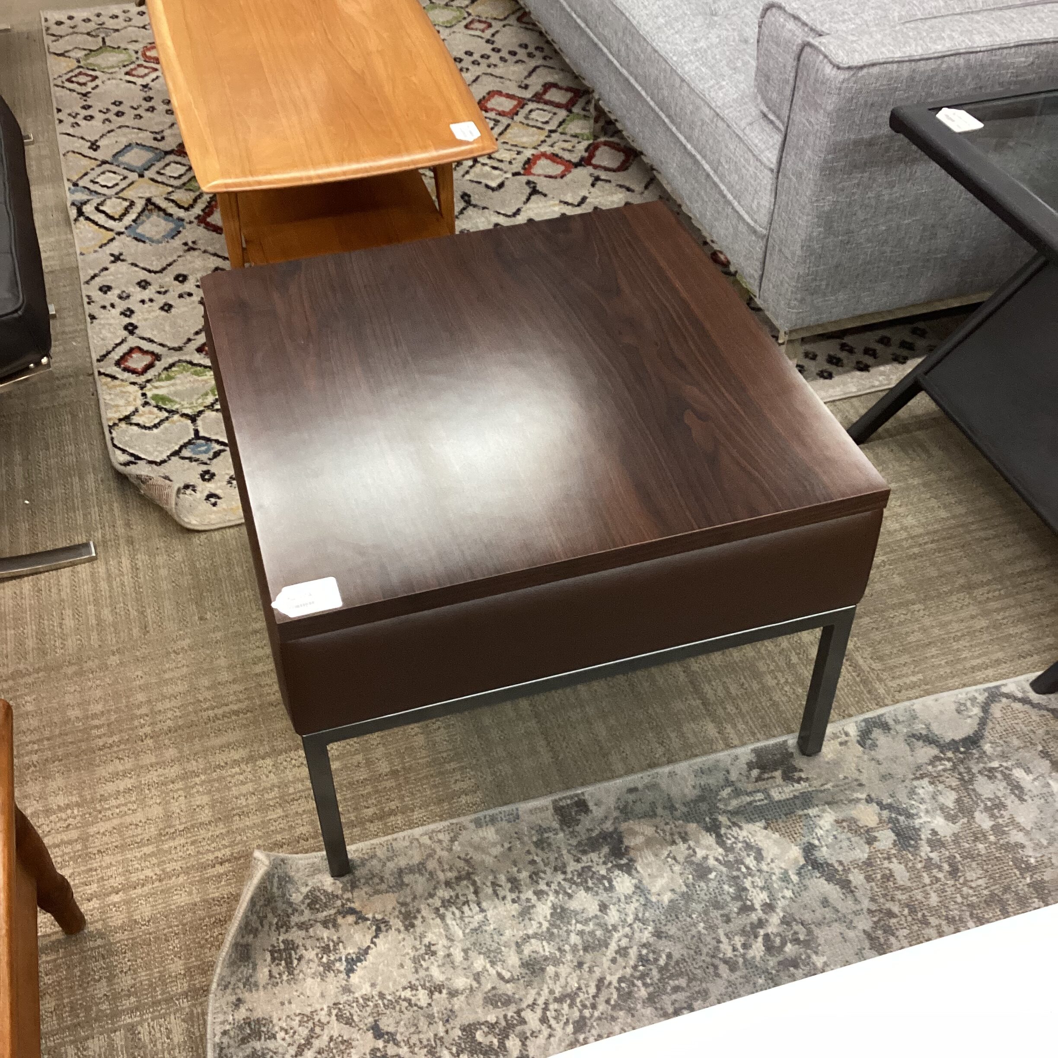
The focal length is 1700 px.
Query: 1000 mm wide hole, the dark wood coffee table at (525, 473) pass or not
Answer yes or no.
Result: yes
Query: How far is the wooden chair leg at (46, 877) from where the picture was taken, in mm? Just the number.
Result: 1729
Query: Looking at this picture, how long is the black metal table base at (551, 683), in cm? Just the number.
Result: 59.8
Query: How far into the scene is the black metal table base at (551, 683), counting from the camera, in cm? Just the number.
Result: 178.3
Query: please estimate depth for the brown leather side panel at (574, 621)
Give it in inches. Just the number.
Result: 67.9
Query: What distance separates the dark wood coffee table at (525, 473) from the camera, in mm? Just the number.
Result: 1734
